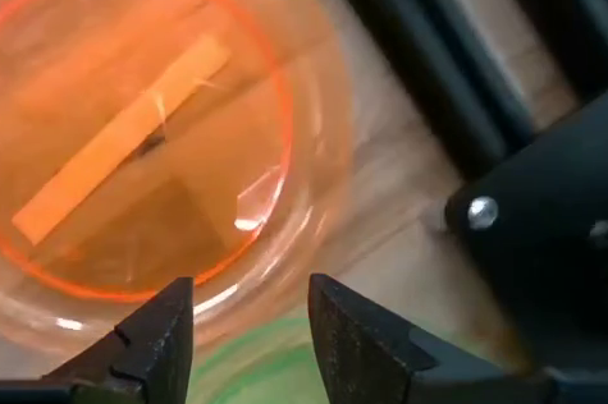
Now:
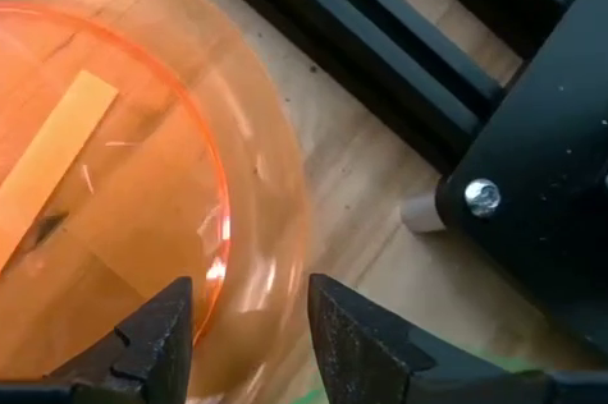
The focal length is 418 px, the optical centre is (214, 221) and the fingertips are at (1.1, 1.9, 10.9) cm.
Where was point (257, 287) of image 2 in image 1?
[288, 235]
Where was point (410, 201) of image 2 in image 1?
[434, 201]
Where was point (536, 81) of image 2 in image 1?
[569, 134]
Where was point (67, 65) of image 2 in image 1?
[195, 25]
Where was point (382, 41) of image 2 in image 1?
[446, 67]
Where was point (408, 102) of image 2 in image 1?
[453, 123]
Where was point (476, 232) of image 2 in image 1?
[470, 240]
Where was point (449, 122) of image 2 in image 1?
[480, 149]
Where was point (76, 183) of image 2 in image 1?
[179, 119]
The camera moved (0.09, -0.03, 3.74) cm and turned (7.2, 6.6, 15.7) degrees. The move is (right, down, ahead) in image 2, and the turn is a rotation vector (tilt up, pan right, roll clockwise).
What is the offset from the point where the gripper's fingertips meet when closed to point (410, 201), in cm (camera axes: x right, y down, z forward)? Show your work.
Match in image 1: (434, 201)
Lens distortion: small
With the camera's turn undone = (434, 201) rotated by (-7.2, -6.6, -15.7) degrees = (369, 203)
Shift in x = 369 - 410 = -41 px
Pixels from centre = 369 - 214 = 155 px
Depth = (focal length * move right - pixels from centre * move ahead) / shift = (418 * 0.09 - 155 * 3.74) / (-41) = (37.62 - 579.7) / (-41) = -542.08 / (-41) = 13.2 cm
Right of the camera = (x - centre x) * depth / focal length = (410 - 214) * 13.2 / 418 = 6.2 cm
Down from the camera = (y - centre y) * depth / focal length = (201 - 221) * 13.2 / 418 = -0.6 cm
From the fingertips = (right, down, depth) - fingertips = (6.2, -0.6, 13.2) - (1.1, 1.9, 10.9) = (5.1, -2.5, 2.3) cm
Between the fingers? no
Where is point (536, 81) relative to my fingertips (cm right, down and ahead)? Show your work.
Match in image 1: (569, 134)
Lens distortion: small
With the camera's turn undone = (569, 134) rotated by (-7.2, -6.6, -15.7) degrees = (460, 116)
Shift in x = 460 - 536 = -76 px
Pixels from centre = 460 - 214 = 246 px
Depth = (focal length * move right - pixels from centre * move ahead) / shift = (418 * 0.09 - 246 * 3.74) / (-76) = (37.62 - 920.04) / (-76) = -882.42 / (-76) = 11.6 cm
Right of the camera ~ 9.1 cm
Down from the camera ~ -4.0 cm
From the fingertips = (right, down, depth) - fingertips = (9.1, -4.0, 11.6) - (1.1, 1.9, 10.9) = (8.0, -5.9, 0.7) cm
Between the fingers? no
